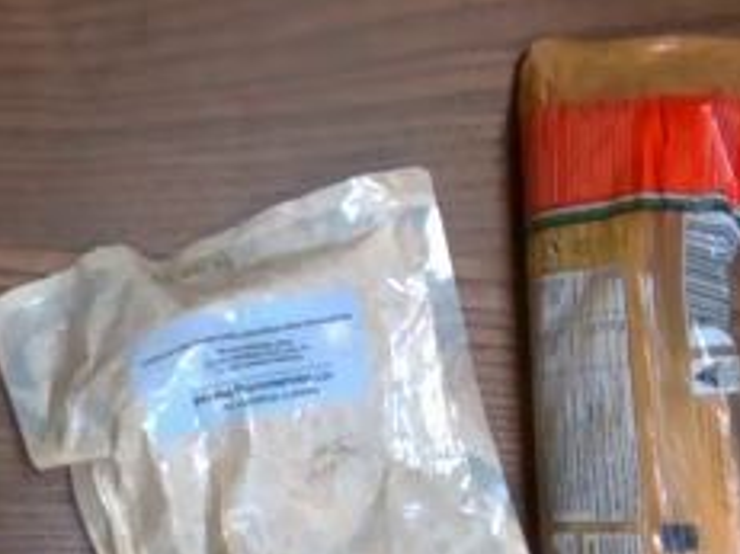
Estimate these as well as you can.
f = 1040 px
In a mirror-image copy of this picture, where would the label at [267, 357] be relative to the black barcode at [709, 228]: left or right?
Options: left | right
=> right
Suppose the image is mirrored top-to-bottom; is the black barcode at [709, 228] then positioned lower in it than the label at [267, 357]?
Options: no | yes
=> yes
If the label at [267, 357] tows the black barcode at [709, 228] behind it, which way is the pair heading in the image, right or left?
Options: right | left
=> left
If the image is read out row by row starting from the top, is the black barcode at [709, 228] reached before the label at [267, 357]?
Options: no | yes
=> yes
